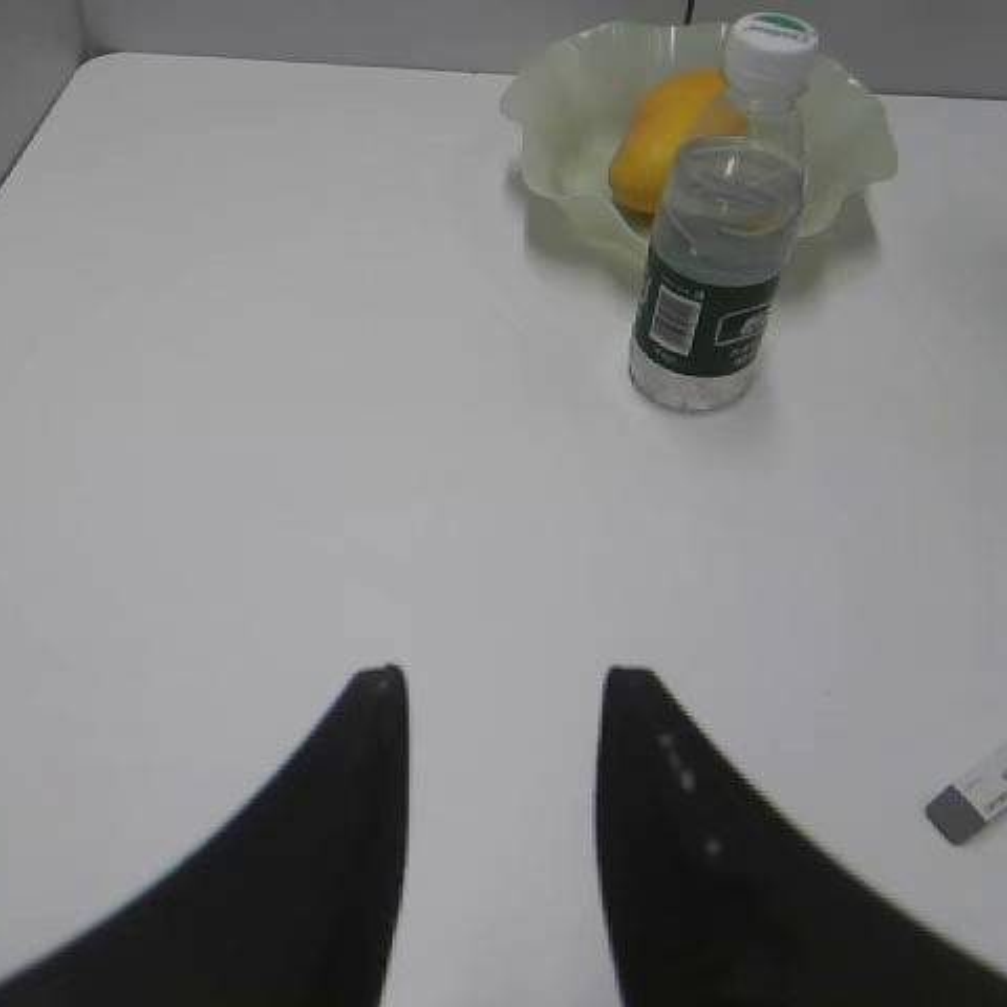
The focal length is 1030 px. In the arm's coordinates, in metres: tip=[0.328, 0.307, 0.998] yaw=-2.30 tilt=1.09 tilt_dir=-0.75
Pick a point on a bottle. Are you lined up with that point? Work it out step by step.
Bottle: pixel (726, 219)
Spot straight below the gripper: below the image
Gap right in the image ≈ 0.099 m
Gap up in the image ≈ 0.293 m
Image right, in the arm's axes = (cos(yaw), sin(yaw)) = (cos(-2.30), sin(-2.30)) = (-0.666, -0.746)
Image up, in the arm's axes = (-sin(yaw), cos(yaw)) = (0.746, -0.666)
Move = gap right · image right + gap up · image up = 0.099 · (-0.666, -0.746) + 0.293 · (0.746, -0.666) = (0.153, -0.269) m
Target = tip + move = (0.328, 0.307) + (0.153, -0.269) = (0.481, 0.038) m
Distance to move = √(0.153² + (-0.269)²) = 0.309 m
Lined up (within 0.02 m)? 0.309 ≥ 0.02, so no
